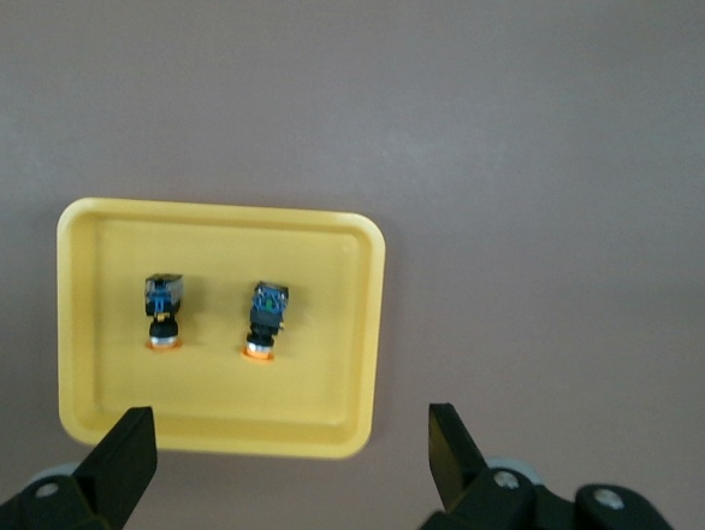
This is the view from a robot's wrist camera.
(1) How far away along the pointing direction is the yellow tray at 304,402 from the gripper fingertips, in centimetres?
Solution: Approx. 34.1 centimetres.
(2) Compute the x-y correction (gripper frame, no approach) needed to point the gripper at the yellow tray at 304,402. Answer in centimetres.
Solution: 0.6 centimetres to the left, 16.0 centimetres down.
